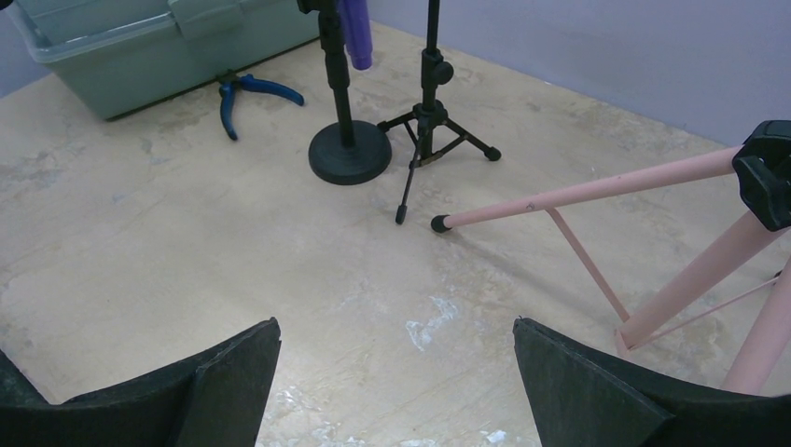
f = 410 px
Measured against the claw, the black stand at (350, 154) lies left.
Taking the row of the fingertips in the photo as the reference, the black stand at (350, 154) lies above it.
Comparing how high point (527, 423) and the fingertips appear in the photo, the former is lower.
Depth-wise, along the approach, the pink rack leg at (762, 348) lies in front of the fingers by 0.6 inches.
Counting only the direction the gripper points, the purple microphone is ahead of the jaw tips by 12.8 inches.
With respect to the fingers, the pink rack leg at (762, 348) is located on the right.
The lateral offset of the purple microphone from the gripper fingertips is 1.5 inches to the left.
